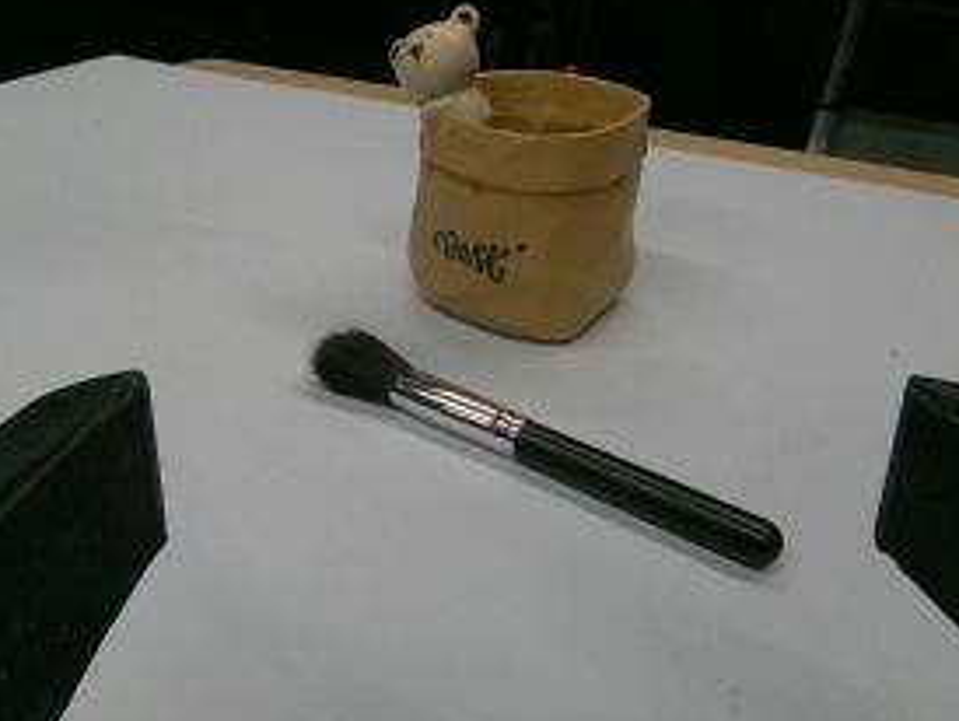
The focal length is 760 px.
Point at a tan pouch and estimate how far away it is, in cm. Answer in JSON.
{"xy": [523, 215], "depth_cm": 24.5}
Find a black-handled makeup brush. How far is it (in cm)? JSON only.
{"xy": [551, 453], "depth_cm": 20.9}
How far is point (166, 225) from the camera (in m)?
0.37
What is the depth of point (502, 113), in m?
0.29
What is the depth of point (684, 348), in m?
0.27
